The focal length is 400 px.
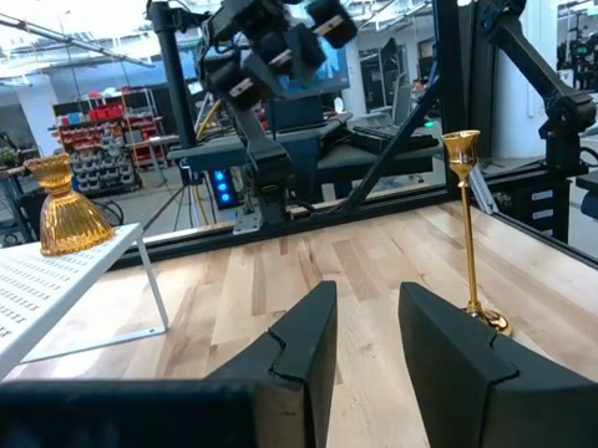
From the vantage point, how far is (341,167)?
3.527 feet

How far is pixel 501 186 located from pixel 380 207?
0.28m

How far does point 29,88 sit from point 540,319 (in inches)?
186.97

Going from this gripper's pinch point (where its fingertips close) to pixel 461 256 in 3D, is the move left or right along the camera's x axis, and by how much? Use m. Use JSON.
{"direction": "right", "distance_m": 0.216}

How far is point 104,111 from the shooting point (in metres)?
4.11

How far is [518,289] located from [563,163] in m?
0.54

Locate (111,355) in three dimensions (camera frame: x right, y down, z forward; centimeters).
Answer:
(-22.5, 15.9, 50.4)

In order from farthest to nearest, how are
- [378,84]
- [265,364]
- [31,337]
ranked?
1. [378,84]
2. [31,337]
3. [265,364]

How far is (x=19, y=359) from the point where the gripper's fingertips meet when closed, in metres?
0.25

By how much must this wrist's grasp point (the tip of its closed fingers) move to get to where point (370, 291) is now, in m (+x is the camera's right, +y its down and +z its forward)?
(0.075, 0.069, 0.415)

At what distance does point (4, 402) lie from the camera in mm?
37

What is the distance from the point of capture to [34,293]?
0.34 m

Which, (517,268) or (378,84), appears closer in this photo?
(517,268)

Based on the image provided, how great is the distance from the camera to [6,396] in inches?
1.46

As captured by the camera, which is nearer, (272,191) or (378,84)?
(272,191)

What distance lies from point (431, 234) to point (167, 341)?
16.98 inches

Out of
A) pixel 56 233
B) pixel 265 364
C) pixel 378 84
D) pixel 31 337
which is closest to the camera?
pixel 265 364

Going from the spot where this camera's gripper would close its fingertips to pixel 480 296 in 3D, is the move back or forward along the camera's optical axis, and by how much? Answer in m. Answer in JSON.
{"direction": "forward", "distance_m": 0.353}

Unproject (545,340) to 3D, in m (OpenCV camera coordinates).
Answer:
(0.238, 0.113, 0.369)

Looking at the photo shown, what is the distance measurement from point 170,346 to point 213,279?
17.1cm

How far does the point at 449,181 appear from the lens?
32.68 inches

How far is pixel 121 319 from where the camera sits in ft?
1.93

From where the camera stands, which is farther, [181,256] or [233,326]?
[181,256]

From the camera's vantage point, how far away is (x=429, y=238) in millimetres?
646

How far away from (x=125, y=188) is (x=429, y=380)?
4405 millimetres

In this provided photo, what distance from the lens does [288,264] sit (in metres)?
0.65

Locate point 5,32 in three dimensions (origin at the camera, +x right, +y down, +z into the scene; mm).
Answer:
(-2595, -1700, 3799)
